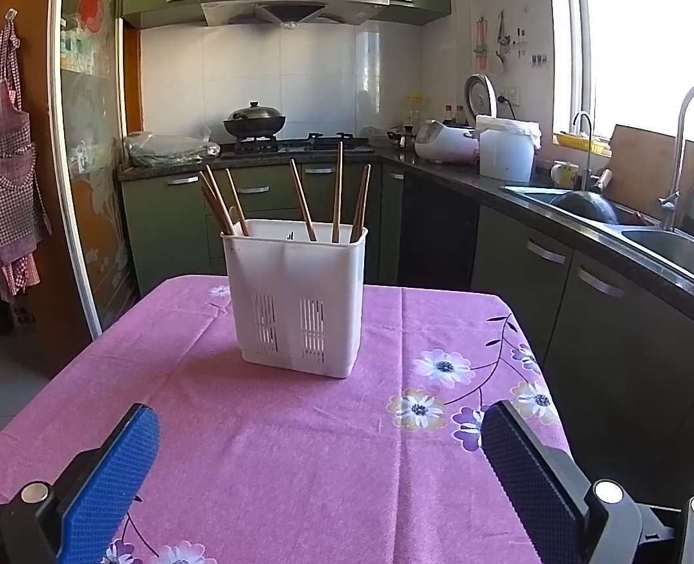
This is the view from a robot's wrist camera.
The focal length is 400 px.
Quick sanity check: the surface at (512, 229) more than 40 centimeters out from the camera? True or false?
True
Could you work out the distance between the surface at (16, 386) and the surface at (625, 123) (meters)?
2.813 meters
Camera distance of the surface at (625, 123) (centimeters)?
118.4 centimeters
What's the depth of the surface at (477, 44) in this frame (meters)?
1.755 meters
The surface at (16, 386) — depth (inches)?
51.5 inches
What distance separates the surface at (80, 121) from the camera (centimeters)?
120.8 centimeters
